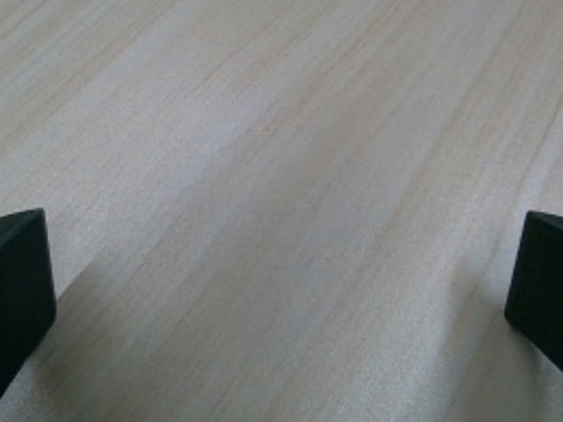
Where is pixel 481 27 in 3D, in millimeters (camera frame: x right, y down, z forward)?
(59, -54, 142)

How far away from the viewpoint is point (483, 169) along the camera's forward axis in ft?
0.399

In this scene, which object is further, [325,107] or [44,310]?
[325,107]

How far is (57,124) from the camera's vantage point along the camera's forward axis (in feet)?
0.390

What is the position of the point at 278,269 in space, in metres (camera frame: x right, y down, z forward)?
(-0.001, 0.013, 0.107)

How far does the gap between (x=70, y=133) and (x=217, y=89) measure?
0.041 meters

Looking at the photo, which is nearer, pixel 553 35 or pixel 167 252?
pixel 167 252

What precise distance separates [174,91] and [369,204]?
0.196ft

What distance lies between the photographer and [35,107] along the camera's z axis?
0.396ft

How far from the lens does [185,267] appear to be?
0.106m

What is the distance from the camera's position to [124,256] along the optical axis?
10.6cm

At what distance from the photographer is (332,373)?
99 mm

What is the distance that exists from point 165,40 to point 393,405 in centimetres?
11.1

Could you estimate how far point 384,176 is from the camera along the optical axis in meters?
0.119

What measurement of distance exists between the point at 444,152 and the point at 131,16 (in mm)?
98

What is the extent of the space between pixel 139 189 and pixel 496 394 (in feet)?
0.295

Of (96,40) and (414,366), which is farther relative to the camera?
(96,40)

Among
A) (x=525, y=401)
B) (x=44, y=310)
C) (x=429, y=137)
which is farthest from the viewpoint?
(x=429, y=137)

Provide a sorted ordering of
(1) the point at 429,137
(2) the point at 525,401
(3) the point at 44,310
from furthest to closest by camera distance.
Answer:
1. (1) the point at 429,137
2. (2) the point at 525,401
3. (3) the point at 44,310

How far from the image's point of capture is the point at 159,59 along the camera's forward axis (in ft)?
0.426

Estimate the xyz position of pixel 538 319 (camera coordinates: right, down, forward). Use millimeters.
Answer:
(45, 19, 87)

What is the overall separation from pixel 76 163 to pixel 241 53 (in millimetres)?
55

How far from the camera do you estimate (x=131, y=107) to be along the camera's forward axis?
0.123 meters
